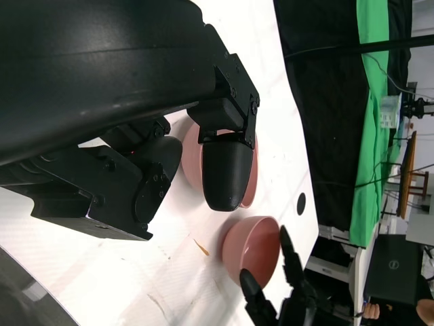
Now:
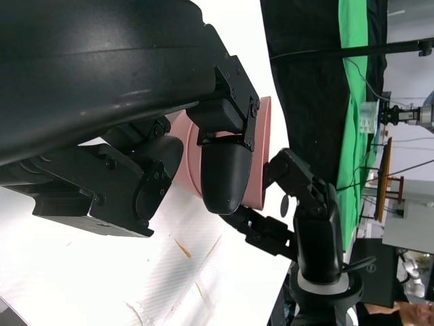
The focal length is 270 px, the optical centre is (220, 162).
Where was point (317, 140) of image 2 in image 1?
[335, 137]
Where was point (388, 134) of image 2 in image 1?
[413, 127]
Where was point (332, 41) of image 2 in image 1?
[350, 37]
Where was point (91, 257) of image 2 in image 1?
[118, 256]
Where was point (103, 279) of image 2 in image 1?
[129, 276]
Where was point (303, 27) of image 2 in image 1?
[320, 24]
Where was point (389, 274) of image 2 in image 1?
[413, 271]
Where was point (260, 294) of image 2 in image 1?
[277, 290]
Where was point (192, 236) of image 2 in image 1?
[210, 235]
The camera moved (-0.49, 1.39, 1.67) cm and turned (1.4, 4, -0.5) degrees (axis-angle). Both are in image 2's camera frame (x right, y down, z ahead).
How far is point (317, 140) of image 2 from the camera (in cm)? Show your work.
In image 1: (335, 137)
Lens distortion: small
Without the rotation = (335, 137) rotated by (-1.4, -4, 0.5) degrees = (313, 145)
Disparity in y = 145 - 140 = 5 px, too small to triangulate
Estimated depth ≈ 92.5 cm
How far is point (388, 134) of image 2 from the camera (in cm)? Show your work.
In image 1: (413, 127)
Lens distortion: small
Without the rotation = (413, 127) rotated by (-1.4, -4, 0.5) degrees = (386, 137)
Disparity in y = 137 - 134 = 3 px, too small to triangulate
Estimated depth ≈ 187.1 cm
